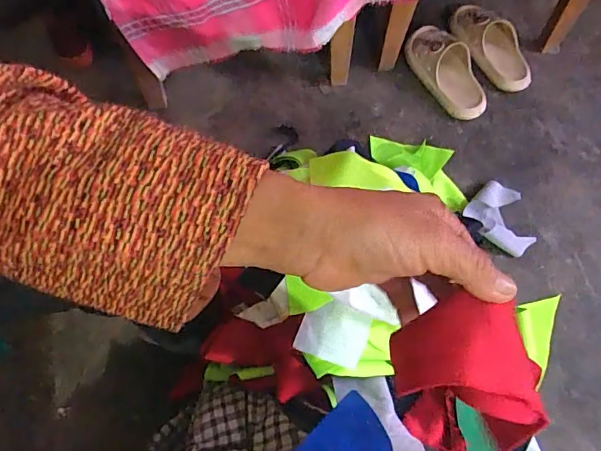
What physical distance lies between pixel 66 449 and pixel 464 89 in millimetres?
879

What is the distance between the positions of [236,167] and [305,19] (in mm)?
512

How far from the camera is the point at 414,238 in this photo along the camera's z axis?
8.94 inches

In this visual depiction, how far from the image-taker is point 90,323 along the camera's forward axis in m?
0.693

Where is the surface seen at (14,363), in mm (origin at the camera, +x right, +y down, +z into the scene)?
(-404, 196, 670)

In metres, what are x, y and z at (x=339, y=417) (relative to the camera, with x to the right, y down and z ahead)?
(0.039, 0.193, 0.470)

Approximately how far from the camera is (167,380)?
66.7 centimetres

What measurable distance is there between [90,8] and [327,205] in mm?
961

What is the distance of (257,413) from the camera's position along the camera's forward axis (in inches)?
21.29

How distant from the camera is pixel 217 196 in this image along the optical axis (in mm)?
231

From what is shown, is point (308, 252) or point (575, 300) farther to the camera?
point (575, 300)

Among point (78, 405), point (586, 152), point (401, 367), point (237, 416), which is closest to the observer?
point (401, 367)

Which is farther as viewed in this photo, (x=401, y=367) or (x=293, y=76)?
(x=293, y=76)

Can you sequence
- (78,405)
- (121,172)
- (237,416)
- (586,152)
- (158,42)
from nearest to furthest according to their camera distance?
(121,172), (237,416), (78,405), (158,42), (586,152)

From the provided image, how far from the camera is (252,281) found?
59.1 centimetres

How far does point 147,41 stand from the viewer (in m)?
0.727

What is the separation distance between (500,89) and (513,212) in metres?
0.289

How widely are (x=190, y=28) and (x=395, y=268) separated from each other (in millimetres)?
609

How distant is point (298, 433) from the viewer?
1.615ft

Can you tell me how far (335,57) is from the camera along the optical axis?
36.89 inches

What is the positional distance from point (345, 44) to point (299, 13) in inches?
11.67

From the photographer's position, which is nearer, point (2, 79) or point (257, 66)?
point (2, 79)

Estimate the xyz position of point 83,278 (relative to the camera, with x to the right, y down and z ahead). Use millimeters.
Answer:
(-117, 29, 255)
